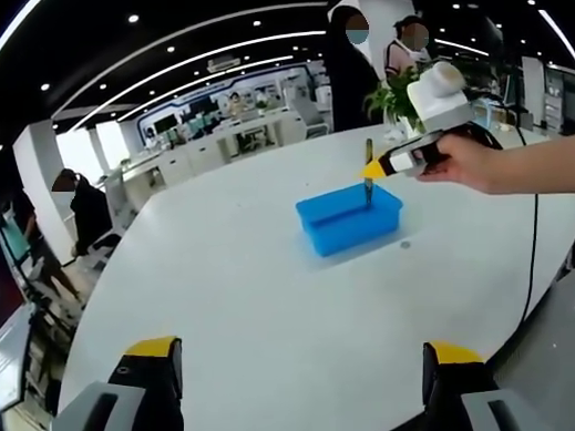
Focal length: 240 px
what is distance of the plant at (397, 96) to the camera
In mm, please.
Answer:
Roughly 633 millimeters from the viewpoint.
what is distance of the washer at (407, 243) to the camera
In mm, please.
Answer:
Roughly 359 millimeters from the viewpoint.
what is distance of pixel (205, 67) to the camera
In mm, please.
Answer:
Roughly 4266 millimeters from the viewpoint.
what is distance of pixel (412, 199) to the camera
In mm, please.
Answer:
Roughly 466 millimeters from the viewpoint.
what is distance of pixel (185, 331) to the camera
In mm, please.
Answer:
Roughly 310 millimeters from the viewpoint.
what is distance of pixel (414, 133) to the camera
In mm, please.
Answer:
Roughly 703 millimeters from the viewpoint.
